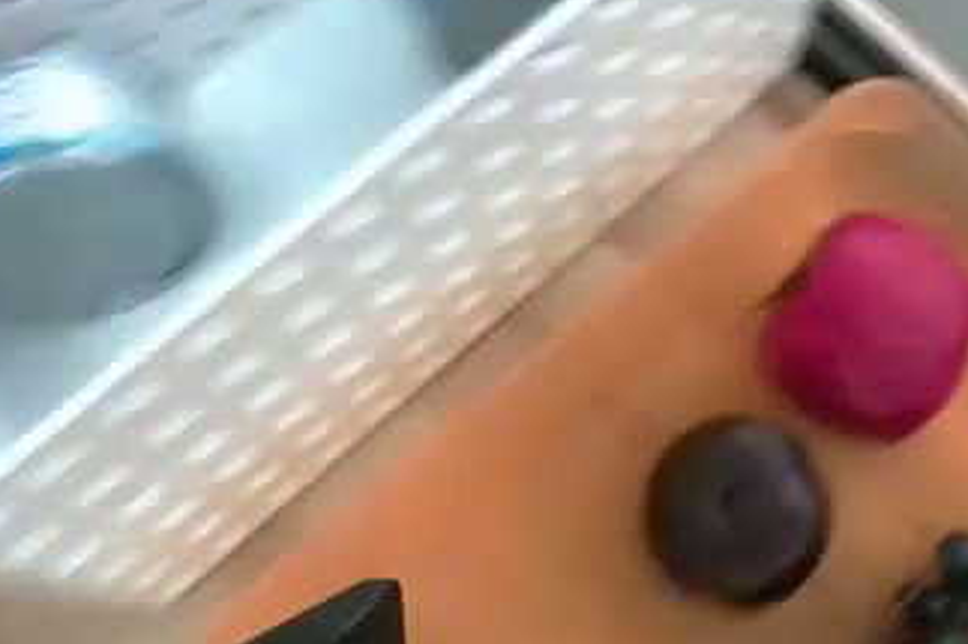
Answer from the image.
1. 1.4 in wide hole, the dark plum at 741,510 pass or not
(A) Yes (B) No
(B) No
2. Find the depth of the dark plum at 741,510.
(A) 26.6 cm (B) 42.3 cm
(A) 26.6 cm
